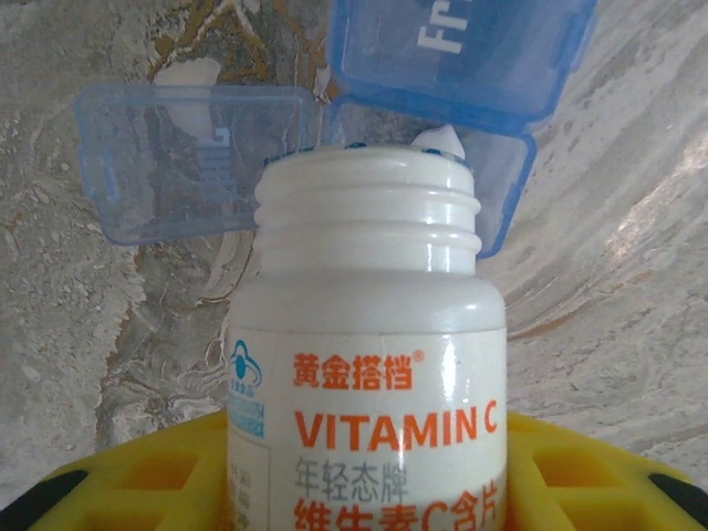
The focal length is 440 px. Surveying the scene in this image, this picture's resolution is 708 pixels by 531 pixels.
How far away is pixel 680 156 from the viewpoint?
0.292 feet

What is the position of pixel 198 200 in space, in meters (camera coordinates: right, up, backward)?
(-0.047, 0.019, -0.127)

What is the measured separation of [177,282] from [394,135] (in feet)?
0.301

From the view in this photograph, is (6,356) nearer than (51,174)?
No

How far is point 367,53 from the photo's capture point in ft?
0.307

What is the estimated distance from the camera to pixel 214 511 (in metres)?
0.062

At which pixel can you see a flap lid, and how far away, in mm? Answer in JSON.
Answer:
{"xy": [189, 160], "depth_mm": 121}

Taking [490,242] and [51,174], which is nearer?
[490,242]

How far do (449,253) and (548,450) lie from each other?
0.120ft

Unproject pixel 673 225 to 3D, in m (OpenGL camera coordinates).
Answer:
(0.071, 0.009, -0.097)

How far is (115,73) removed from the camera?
112mm

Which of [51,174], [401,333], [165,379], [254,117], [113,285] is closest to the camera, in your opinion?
[401,333]

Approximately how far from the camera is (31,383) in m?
0.215

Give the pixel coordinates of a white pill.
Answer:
(443, 143)

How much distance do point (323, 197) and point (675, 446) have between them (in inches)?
5.45

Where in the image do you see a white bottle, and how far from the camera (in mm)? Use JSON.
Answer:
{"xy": [365, 333], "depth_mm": 57}

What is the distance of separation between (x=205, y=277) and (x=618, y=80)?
0.125 m

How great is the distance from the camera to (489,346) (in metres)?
0.065

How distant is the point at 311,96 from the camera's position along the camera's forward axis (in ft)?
0.336

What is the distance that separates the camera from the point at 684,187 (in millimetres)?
92
